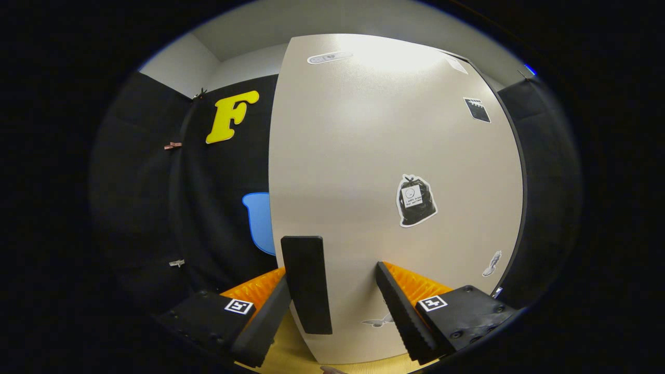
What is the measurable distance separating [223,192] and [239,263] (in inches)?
13.40

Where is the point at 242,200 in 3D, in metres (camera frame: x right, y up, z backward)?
(-0.360, -0.028, -0.582)

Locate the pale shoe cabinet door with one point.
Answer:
(374, 150)

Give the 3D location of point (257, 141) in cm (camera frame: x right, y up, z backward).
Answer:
(-31.4, 24.0, -59.4)

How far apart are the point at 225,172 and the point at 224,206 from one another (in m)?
0.158

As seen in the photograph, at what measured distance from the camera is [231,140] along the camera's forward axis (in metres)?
0.584

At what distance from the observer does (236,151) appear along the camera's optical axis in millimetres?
586

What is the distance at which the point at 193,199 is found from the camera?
553 mm

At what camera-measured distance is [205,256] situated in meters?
0.551

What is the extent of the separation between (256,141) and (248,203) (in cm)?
28.0

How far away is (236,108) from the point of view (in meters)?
0.587

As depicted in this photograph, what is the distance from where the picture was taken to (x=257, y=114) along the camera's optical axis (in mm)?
596

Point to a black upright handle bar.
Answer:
(306, 283)

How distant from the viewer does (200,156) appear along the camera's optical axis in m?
0.565

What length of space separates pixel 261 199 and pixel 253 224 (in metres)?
0.113

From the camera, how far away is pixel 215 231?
0.564m
